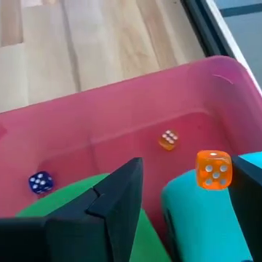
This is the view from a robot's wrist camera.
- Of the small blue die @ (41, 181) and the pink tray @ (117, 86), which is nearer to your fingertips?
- the pink tray
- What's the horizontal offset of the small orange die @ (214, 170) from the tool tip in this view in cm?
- right: 0.9 centimetres
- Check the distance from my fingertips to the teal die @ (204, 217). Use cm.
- 2.5 centimetres
